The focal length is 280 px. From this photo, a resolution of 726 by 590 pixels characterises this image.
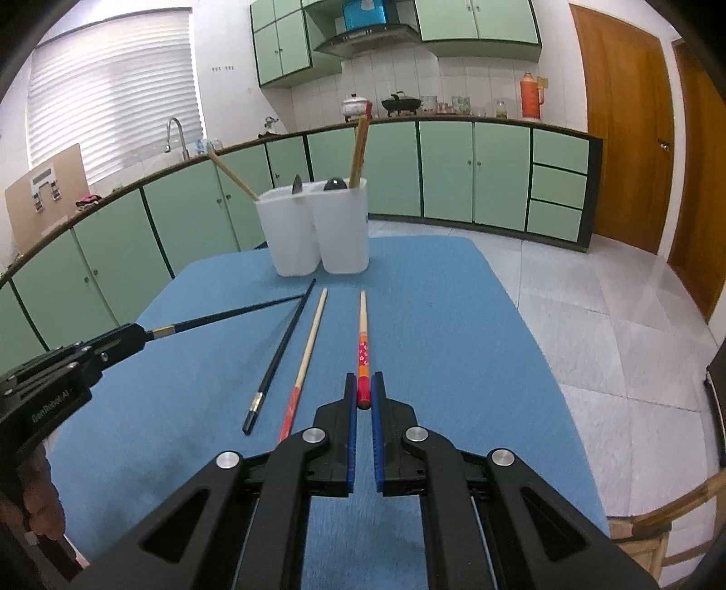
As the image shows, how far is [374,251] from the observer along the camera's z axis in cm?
44.6

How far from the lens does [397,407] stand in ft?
0.310

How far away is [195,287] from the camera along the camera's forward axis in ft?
1.417

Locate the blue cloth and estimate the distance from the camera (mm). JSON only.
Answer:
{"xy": [454, 327], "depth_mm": 281}

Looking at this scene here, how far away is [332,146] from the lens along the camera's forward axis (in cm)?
187.0

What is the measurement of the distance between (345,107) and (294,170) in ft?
2.207

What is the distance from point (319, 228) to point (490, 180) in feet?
5.201

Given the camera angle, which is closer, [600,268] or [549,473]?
[549,473]

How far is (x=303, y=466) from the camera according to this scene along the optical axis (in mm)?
63

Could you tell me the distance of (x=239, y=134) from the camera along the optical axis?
189.1cm

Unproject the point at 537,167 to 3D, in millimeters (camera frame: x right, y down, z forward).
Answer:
(1047, -850, 1267)

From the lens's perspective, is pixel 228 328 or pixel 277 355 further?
pixel 228 328

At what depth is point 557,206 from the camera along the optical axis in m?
1.332

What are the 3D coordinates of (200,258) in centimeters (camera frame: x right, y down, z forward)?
(-96.9, -30.4, 143.9)

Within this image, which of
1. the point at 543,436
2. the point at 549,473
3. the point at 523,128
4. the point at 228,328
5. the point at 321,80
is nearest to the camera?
the point at 549,473

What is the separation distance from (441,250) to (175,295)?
469mm

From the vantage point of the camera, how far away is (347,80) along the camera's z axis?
1911 mm

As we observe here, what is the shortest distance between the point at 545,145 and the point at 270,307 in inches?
68.02
